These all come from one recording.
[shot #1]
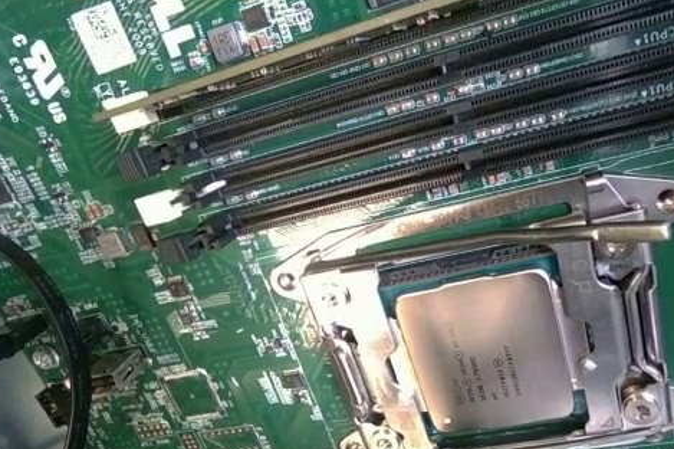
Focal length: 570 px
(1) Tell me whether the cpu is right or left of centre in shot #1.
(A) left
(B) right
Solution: (B) right
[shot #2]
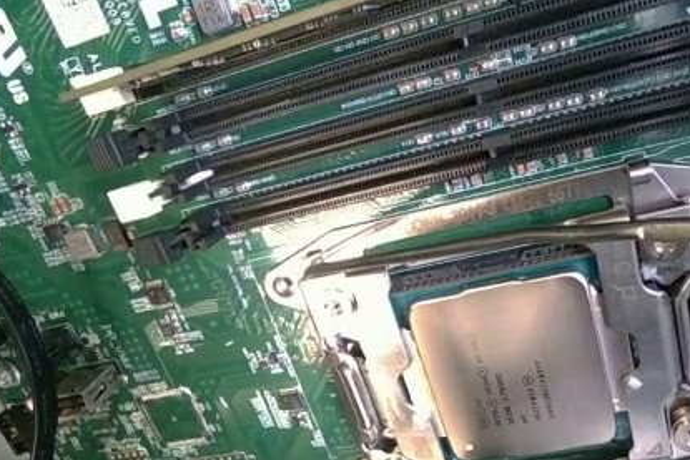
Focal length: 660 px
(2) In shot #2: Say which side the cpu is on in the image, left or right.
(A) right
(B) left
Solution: (A) right
